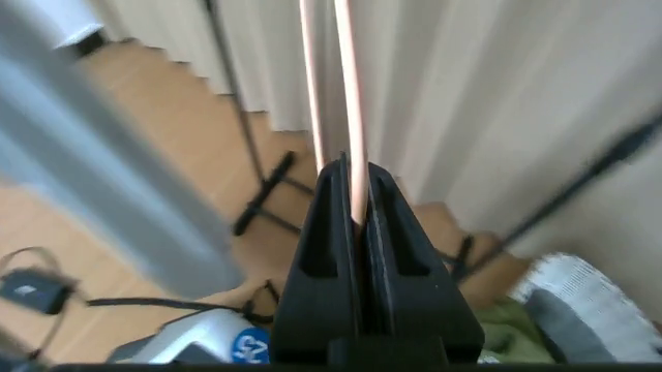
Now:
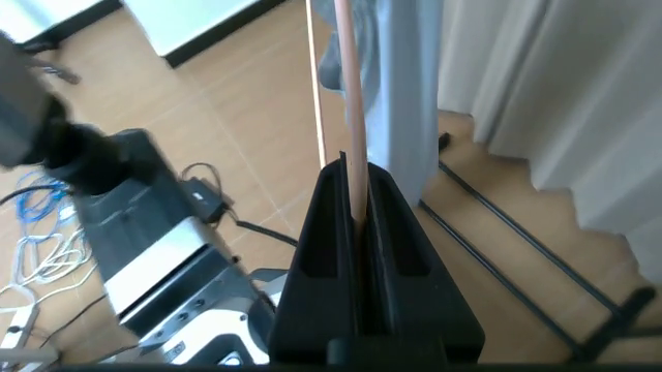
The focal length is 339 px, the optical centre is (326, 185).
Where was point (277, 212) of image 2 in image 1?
[138, 275]
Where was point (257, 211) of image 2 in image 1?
[111, 282]
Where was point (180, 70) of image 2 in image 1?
out of view
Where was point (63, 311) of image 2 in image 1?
out of view
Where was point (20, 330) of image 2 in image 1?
out of view
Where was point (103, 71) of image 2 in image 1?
out of view
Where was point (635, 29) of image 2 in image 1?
[388, 42]
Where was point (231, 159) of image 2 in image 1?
[65, 233]
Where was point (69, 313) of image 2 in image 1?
out of view
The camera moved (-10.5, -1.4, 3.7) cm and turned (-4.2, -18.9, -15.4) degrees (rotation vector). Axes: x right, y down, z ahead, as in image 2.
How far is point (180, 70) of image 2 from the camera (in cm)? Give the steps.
In image 1: out of view, so can't triangulate
Depth by eye: about 171.9 cm
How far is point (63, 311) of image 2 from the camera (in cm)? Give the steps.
In image 1: out of view, so can't triangulate
Depth by eye: about 125.7 cm
